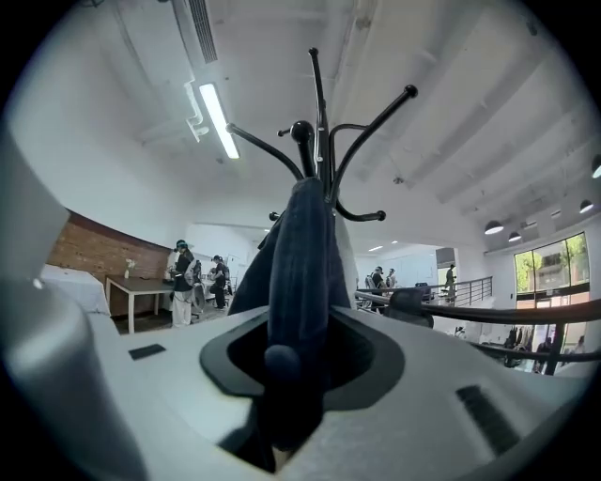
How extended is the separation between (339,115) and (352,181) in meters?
1.692

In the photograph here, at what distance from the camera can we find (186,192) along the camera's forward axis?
261.5 centimetres

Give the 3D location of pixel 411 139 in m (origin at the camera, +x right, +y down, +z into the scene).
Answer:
(1.949, -1.741, 1.835)

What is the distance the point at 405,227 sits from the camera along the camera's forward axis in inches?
125.74

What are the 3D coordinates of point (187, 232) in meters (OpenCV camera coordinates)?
(-2.671, -0.119, 2.786)

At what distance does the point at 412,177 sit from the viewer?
264.4 centimetres

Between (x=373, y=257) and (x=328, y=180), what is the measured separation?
201.18 inches

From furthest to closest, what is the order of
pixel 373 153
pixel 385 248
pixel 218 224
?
pixel 385 248, pixel 218 224, pixel 373 153

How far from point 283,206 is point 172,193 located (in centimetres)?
241.0

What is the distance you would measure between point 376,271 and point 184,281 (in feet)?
13.462

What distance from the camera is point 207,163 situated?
2.535 m

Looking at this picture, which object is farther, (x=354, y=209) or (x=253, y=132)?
(x=354, y=209)

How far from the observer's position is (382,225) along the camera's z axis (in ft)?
10.545

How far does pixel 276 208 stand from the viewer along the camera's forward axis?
3.109 metres

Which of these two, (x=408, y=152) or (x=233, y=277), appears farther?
(x=233, y=277)

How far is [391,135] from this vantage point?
6.208 ft

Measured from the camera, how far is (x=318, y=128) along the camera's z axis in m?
0.263

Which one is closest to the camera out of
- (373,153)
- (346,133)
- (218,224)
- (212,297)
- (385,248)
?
(346,133)

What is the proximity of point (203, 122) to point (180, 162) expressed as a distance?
1666 mm

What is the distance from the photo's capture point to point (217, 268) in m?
3.652

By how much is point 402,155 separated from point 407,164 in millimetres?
310

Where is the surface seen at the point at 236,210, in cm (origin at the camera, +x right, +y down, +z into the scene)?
(-148.3, -60.4, 300.9)

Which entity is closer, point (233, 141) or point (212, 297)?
point (233, 141)
